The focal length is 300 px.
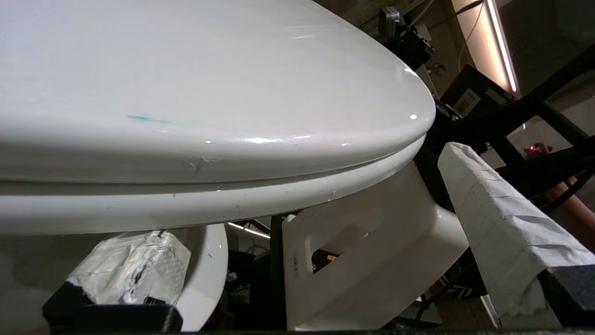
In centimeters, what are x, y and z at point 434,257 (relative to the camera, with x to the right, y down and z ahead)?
(12.8, 8.2, 28.2)

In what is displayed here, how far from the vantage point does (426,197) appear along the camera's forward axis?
28.1 centimetres

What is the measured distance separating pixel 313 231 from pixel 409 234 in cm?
17.1

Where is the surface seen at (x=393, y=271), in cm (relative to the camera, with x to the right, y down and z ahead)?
(9.3, 9.9, 29.6)

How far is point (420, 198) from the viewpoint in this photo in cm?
28.5

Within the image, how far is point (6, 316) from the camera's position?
0.556 ft

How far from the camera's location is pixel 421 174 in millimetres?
296

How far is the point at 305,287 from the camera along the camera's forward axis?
0.382 m

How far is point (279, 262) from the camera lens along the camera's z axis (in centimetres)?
44.5

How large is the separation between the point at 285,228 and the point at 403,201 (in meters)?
0.224

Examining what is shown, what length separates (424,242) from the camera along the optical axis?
27.2 cm

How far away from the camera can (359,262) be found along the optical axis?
0.321 meters

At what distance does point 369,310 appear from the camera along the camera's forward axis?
0.334 m

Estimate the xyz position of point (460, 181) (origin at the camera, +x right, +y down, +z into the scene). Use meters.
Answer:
(0.062, 0.004, 0.114)
